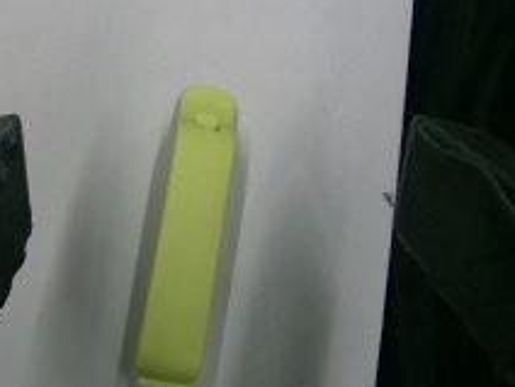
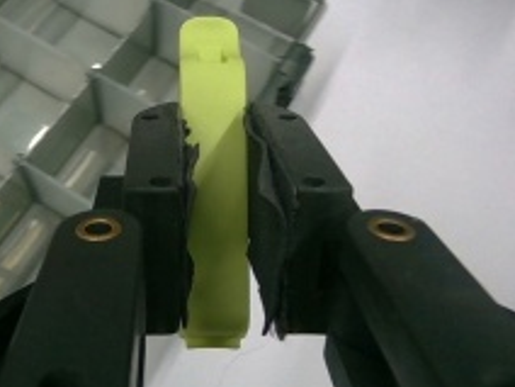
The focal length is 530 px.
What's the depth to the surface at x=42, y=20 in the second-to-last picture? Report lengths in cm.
12.4 cm
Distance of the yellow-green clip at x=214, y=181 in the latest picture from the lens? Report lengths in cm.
10.4 cm
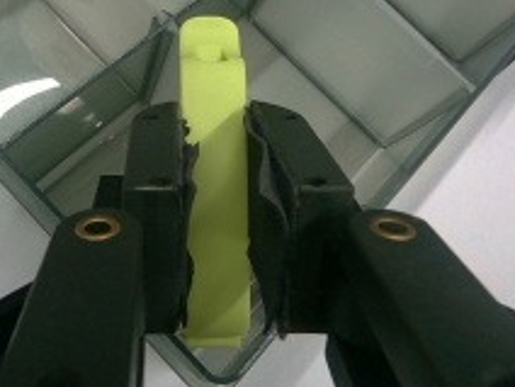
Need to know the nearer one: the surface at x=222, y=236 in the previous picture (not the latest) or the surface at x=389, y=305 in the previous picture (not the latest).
The surface at x=389, y=305 in the previous picture (not the latest)
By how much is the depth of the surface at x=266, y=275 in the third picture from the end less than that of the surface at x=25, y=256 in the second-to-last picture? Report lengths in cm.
9.1 cm
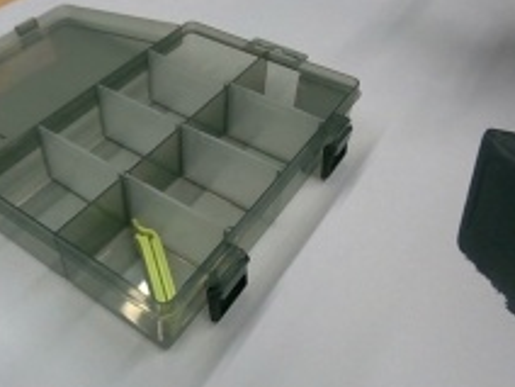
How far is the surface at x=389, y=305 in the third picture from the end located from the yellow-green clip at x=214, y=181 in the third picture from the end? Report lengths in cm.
4.9 cm
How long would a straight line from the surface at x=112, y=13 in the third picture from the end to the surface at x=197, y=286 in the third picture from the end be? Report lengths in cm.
19.8 cm
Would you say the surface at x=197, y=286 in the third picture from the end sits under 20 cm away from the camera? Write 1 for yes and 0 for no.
1
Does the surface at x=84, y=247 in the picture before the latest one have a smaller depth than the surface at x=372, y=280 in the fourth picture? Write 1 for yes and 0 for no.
1
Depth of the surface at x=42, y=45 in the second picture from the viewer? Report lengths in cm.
21.1 cm
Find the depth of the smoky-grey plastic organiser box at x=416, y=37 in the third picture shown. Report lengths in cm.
14.1 cm
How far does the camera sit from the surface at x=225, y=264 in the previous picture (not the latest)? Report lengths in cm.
9.8 cm
